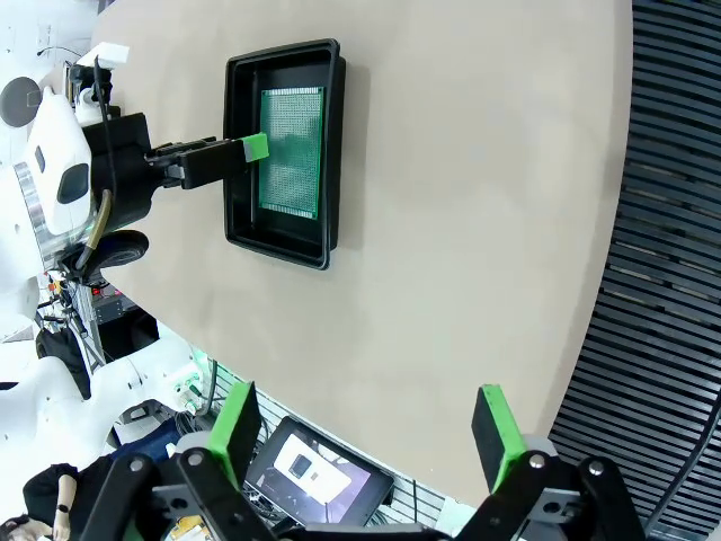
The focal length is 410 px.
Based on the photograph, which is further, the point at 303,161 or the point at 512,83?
the point at 303,161

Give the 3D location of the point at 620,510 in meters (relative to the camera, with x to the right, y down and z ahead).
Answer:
(0.059, 0.052, 0.067)

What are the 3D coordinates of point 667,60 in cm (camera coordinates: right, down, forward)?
(17.3, -12.4, 15.2)

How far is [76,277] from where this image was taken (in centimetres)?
24.8

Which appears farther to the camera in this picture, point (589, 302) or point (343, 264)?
point (343, 264)

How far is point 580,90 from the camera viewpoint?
0.680 feet

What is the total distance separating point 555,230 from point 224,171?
0.826 ft

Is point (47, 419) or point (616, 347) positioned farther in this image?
point (47, 419)

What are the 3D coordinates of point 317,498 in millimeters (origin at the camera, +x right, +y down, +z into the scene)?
(-70, 361, 601)

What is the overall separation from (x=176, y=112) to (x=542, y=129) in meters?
0.446

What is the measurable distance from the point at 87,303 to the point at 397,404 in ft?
5.904

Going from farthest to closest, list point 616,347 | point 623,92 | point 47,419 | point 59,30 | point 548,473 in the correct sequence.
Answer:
point 59,30 → point 47,419 → point 616,347 → point 623,92 → point 548,473

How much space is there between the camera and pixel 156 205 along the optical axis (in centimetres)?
55.2

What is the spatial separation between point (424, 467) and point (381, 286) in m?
0.187

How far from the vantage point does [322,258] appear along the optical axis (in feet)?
1.096

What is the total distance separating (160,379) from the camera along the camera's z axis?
0.808 metres

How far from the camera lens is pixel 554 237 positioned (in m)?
0.245

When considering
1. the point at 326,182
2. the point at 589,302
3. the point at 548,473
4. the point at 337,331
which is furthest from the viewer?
the point at 337,331

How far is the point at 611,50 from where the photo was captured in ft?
0.609

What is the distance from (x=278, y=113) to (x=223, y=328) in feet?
0.961

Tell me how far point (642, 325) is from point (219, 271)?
452 millimetres

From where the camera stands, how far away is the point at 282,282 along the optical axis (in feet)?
1.371

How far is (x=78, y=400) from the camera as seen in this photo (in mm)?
675
